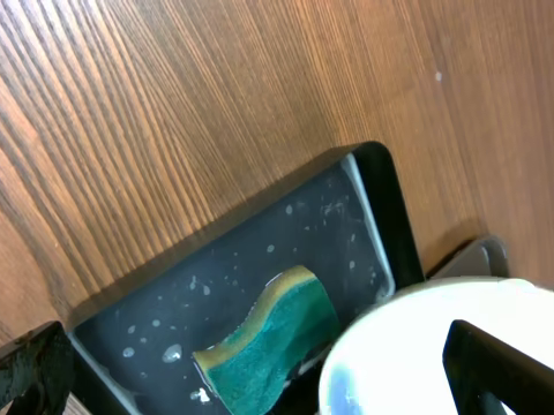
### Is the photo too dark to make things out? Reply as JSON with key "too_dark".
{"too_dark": false}

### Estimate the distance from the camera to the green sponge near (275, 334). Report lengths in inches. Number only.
11.1

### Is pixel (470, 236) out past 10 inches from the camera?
yes

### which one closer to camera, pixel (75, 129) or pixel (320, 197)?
pixel (75, 129)

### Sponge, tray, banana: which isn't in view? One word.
Banana

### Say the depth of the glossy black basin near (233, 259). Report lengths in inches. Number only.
11.2

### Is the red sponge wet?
The sponge is green, not red.

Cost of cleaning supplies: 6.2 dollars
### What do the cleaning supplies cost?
6.2 dollars

